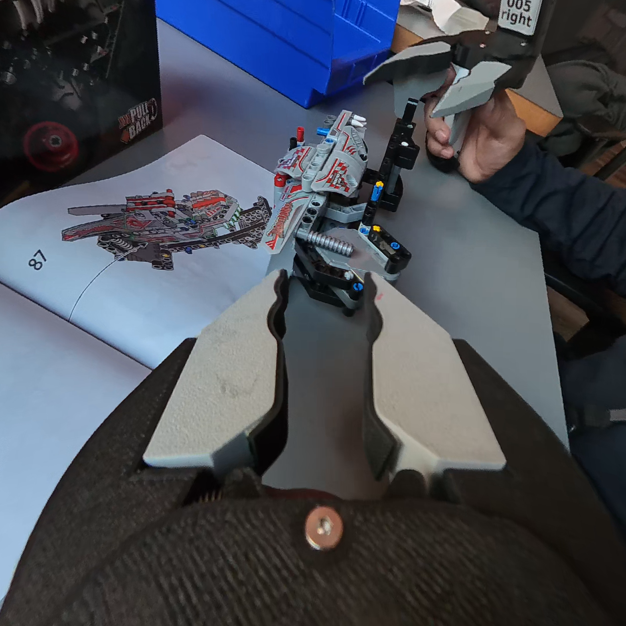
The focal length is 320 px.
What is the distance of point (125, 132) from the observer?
0.758 feet

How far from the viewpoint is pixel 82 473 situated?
0.210 feet

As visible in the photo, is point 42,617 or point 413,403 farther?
point 413,403

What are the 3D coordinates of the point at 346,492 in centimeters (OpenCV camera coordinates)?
(1.7, 8.6, 15.8)

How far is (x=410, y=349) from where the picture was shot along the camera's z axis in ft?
0.292

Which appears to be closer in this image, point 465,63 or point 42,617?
point 42,617

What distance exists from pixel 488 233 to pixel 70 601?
0.387 metres

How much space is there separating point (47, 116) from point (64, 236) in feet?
0.225

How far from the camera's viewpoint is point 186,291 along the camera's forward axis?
176mm

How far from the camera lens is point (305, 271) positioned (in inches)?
7.55

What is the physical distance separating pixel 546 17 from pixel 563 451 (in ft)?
1.308

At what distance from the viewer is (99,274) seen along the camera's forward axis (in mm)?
163

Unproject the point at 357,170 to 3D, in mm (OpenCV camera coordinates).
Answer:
(29, -91, 198)

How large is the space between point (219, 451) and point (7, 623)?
0.109ft

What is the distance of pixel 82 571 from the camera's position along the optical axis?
5.1 centimetres

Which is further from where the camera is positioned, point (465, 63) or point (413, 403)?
point (465, 63)

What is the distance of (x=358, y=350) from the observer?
0.206m

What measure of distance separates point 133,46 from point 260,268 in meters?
0.159

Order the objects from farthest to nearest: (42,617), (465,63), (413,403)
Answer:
(465,63) → (413,403) → (42,617)

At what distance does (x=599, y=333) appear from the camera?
444 mm

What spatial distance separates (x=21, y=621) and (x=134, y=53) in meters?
0.271

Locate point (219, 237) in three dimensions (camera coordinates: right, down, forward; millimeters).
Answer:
(-62, -52, 219)

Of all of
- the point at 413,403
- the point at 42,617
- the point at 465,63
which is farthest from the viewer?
the point at 465,63
